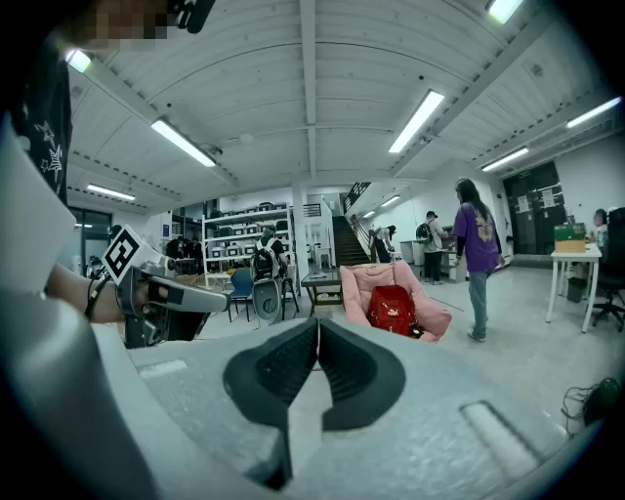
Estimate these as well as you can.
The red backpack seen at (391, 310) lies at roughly 94.9 cm from the camera.
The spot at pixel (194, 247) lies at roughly 465.1 cm from the camera.
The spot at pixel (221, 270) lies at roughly 335.1 cm from the camera.
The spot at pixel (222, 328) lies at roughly 183.1 cm from the camera.
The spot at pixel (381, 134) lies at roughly 209.8 cm from the camera.
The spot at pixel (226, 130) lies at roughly 165.5 cm from the camera.
